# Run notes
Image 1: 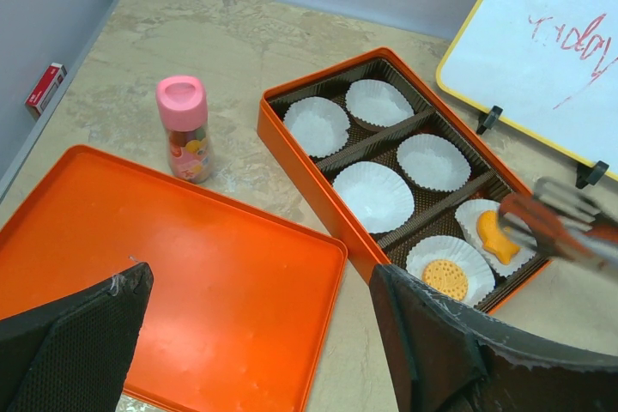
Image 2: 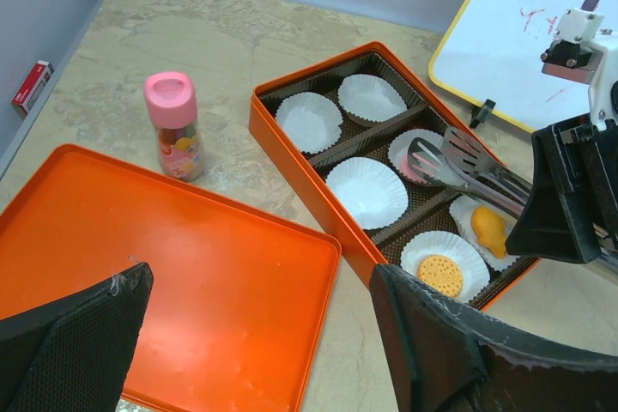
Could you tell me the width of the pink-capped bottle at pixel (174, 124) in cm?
3.5 cm.
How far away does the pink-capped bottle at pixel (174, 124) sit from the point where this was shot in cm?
31.9 cm.
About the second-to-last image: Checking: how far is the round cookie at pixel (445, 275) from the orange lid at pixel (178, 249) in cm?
27.8 cm.
